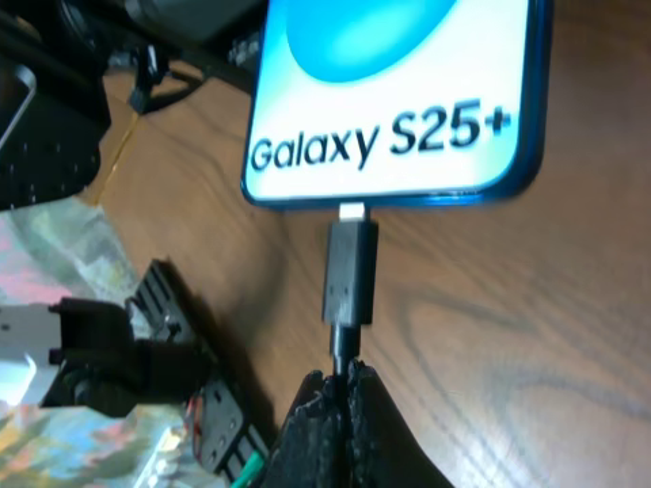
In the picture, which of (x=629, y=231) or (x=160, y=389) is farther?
(x=160, y=389)

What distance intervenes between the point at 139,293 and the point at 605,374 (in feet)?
1.74

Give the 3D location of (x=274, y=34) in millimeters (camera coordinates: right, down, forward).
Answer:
(-14, -57, 118)

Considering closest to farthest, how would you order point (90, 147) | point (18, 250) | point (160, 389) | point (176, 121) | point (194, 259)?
point (90, 147), point (160, 389), point (194, 259), point (176, 121), point (18, 250)

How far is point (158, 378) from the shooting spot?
39.7 cm

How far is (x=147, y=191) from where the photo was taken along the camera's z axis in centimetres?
71.5

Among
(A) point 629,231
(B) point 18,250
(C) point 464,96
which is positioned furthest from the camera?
(B) point 18,250

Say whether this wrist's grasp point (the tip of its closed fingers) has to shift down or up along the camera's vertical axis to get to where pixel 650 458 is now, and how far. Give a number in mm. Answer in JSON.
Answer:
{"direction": "down", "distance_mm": 75}

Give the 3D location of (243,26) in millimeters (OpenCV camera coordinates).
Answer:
(-26, -70, 141)

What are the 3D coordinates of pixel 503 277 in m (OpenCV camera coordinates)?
(0.120, 0.022, 0.296)

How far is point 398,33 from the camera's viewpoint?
0.301 ft

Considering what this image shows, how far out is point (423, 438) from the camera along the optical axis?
0.994 feet

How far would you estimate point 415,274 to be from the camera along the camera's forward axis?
0.34 m

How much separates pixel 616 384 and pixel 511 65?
23.2 cm

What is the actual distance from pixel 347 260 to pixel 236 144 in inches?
19.85

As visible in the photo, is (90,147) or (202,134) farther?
(202,134)

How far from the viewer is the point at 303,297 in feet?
1.36

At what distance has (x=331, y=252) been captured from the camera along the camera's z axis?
0.10m

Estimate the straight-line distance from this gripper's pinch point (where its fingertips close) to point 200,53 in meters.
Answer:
0.11

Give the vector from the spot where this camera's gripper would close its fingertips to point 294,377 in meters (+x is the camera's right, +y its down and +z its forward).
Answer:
(-0.028, 0.085, 0.300)

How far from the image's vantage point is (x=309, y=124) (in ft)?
0.35

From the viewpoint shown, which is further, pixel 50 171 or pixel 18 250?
pixel 18 250

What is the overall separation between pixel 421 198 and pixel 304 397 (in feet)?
0.14

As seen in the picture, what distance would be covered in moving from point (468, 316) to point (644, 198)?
0.13 m

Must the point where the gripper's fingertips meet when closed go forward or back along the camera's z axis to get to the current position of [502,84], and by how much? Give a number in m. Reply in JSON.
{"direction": "back", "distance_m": 0.018}

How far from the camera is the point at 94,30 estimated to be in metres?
0.16
